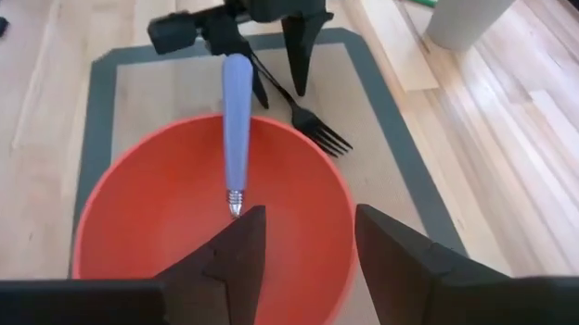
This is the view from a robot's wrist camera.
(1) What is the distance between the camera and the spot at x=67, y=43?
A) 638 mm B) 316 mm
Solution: B)
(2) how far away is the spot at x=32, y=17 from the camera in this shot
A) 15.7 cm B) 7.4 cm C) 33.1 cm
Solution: C)
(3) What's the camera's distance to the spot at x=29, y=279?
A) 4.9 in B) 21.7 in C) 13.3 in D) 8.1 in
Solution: D)
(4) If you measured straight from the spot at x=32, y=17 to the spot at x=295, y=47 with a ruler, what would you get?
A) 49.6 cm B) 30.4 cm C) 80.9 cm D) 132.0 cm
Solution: B)
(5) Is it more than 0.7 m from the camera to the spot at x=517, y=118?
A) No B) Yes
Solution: A)
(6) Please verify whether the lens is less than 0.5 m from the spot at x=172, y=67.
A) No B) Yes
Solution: B)
